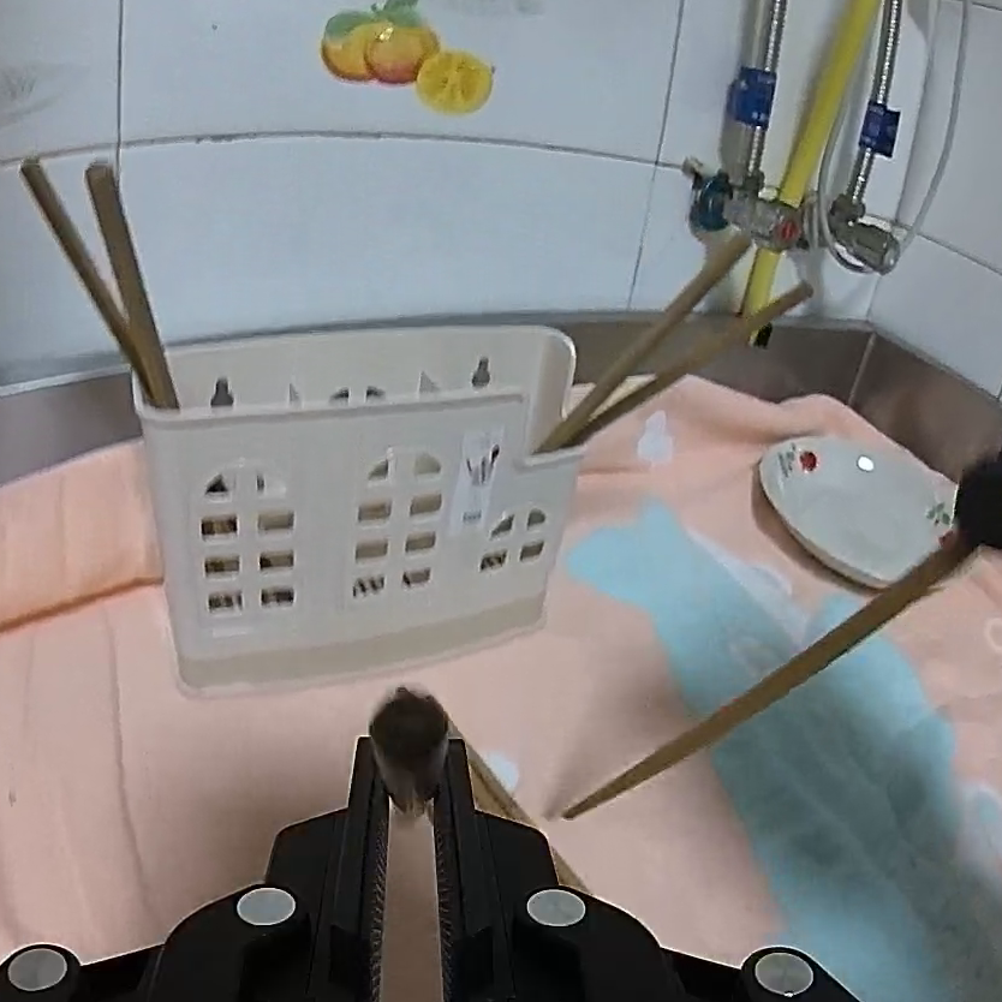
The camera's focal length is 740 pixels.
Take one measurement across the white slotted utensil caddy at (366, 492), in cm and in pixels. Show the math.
True size: about 15.5 cm
Opposite edges: (350, 332), (385, 666)
Apparent size = sqrt((385 - 350)^2 + (666 - 332)^2) = 336 px
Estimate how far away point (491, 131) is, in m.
0.36
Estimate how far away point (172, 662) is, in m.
0.34
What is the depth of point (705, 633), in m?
0.40
